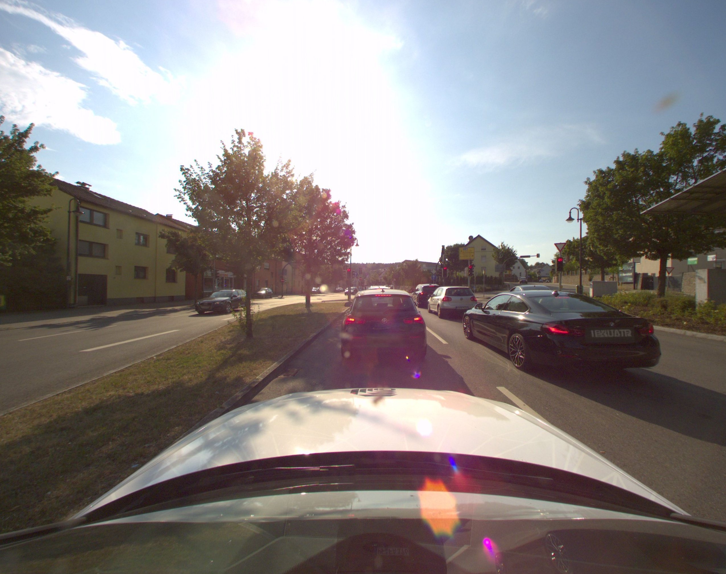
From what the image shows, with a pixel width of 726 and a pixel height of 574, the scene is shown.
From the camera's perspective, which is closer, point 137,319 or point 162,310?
point 137,319

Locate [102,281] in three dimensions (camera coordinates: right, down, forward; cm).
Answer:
(-1873, -40, 2034)

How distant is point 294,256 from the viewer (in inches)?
631

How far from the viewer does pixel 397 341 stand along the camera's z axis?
5.16m

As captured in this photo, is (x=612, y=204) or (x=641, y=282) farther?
(x=641, y=282)

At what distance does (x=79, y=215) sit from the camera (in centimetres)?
1769

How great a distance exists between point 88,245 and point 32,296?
4.46 m

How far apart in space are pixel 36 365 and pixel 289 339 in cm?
485

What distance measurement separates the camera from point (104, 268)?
20275 mm

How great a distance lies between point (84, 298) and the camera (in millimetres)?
19286

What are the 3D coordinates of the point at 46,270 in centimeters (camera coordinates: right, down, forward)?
(-1973, -104, 1771)

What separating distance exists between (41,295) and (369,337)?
2248cm

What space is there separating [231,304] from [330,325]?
30.6 feet

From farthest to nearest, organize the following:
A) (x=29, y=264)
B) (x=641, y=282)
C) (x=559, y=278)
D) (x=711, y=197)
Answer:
(x=559, y=278) > (x=641, y=282) > (x=29, y=264) > (x=711, y=197)

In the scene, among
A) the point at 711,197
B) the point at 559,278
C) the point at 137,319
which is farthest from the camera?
the point at 559,278

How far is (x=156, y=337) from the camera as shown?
8.71 m

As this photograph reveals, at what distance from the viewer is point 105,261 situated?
20.3 meters

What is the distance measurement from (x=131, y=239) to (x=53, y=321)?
444 inches

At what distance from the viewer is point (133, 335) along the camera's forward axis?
9.22 metres

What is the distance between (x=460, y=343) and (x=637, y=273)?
44.3m

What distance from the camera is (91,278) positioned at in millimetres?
19728

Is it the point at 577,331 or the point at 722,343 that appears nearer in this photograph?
the point at 577,331

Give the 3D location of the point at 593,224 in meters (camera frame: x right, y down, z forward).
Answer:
(11.85, -3.15, 13.82)
